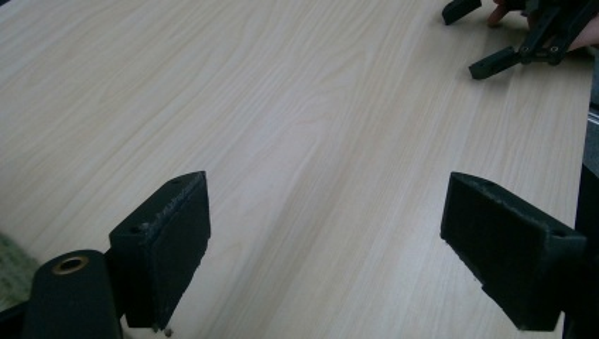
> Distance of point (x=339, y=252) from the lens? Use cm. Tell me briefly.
Point (x=339, y=252) is at a depth of 23.7 centimetres.
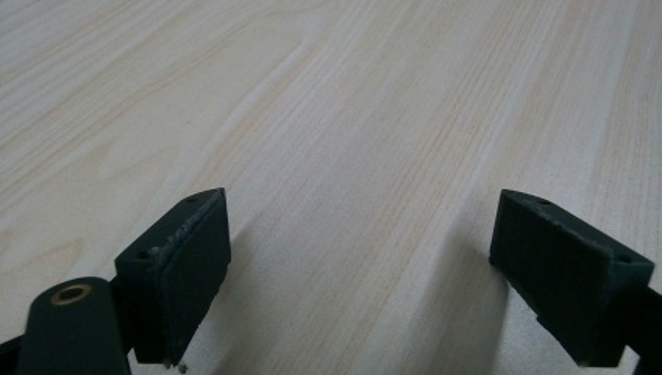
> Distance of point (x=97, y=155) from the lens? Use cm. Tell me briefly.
Point (x=97, y=155) is at a depth of 12.1 centimetres.
